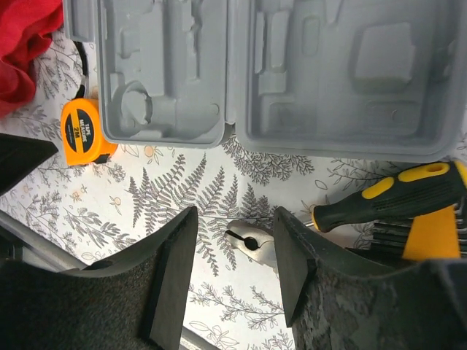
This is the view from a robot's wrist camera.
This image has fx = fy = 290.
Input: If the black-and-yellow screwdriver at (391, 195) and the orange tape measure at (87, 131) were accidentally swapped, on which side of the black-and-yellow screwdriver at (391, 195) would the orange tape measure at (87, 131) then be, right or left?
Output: Right.
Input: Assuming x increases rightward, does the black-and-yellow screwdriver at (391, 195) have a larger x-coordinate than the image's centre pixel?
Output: Yes.
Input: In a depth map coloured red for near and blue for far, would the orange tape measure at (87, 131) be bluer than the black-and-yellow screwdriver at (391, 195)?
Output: Yes.
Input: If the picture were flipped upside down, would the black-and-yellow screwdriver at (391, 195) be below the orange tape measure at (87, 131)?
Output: No.
